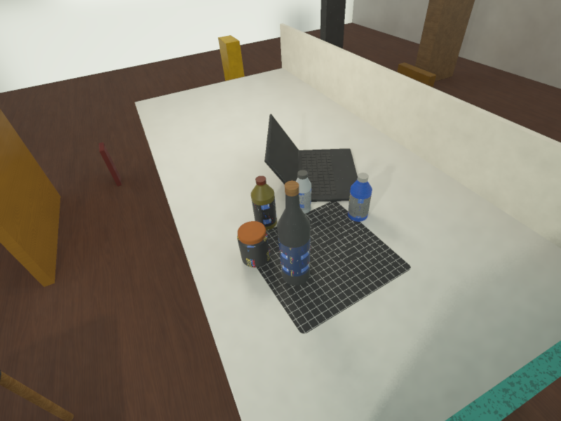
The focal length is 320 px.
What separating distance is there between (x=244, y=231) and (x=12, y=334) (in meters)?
1.456

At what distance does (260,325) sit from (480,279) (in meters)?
0.567

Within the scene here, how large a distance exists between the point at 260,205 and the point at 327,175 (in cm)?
34.3

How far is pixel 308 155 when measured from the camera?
1.249 meters

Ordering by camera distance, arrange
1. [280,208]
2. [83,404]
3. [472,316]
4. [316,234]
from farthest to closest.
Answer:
1. [83,404]
2. [280,208]
3. [316,234]
4. [472,316]

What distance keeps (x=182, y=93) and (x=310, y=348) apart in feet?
5.288

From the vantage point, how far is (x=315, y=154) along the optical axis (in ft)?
4.112

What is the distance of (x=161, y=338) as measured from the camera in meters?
1.442

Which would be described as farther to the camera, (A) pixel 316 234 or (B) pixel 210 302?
(A) pixel 316 234

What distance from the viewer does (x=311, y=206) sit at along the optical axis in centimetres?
103.2

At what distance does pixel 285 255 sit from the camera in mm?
756

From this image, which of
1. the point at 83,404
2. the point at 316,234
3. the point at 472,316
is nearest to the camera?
the point at 472,316

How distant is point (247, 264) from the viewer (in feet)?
2.842

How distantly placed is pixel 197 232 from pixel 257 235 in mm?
266

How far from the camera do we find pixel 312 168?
1.183m

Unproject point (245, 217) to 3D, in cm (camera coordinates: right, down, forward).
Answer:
(-11.5, 2.4, 102.7)

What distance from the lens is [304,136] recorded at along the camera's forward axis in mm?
1384

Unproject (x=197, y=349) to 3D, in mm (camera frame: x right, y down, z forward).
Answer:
(-365, 611, 1394)

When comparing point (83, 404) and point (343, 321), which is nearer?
point (343, 321)

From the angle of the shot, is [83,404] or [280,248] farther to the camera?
[83,404]

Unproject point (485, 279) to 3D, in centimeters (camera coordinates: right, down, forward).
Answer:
(52.0, 17.5, 80.5)

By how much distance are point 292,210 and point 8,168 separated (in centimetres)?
177.0

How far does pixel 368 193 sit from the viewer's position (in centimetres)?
91.3
